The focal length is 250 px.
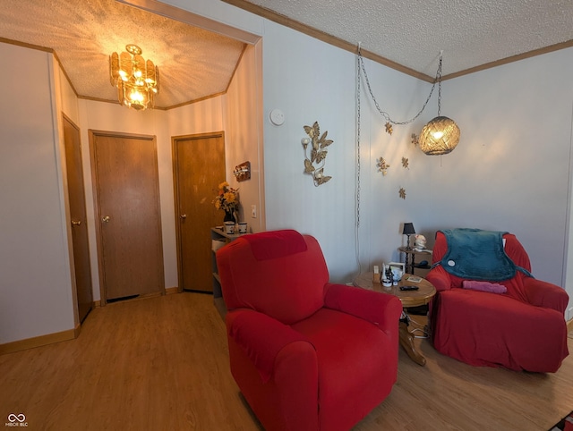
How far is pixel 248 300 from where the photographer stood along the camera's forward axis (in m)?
1.48

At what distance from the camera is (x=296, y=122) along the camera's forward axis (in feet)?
7.03

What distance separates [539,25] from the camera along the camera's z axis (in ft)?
6.89

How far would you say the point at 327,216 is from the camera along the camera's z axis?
7.78ft

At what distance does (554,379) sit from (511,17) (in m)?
2.73

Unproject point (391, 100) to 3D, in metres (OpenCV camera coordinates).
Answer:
(1.16, -1.27, 2.77)

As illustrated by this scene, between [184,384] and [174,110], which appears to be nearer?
[184,384]

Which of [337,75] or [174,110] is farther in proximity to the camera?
[174,110]

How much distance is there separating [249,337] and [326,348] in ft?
1.28

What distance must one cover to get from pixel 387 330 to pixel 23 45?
11.5 feet

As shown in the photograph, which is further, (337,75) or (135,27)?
(337,75)

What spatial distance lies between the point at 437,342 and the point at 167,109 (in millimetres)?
3935

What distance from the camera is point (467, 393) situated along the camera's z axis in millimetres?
1628

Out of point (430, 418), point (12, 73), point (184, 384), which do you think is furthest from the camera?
point (12, 73)

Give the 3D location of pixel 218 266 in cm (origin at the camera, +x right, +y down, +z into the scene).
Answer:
(-42, 32, 158)

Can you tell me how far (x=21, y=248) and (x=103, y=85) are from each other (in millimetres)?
1823

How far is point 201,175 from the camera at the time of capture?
3.29 m

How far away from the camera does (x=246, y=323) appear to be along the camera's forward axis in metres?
1.31

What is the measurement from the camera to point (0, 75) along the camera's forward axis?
203 cm

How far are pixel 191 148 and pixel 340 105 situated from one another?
6.53 ft

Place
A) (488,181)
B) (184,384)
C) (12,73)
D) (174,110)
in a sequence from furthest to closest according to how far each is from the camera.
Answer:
(174,110)
(488,181)
(12,73)
(184,384)

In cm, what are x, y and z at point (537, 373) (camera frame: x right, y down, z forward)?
(179, 113, 180)

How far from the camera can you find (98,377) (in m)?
1.83
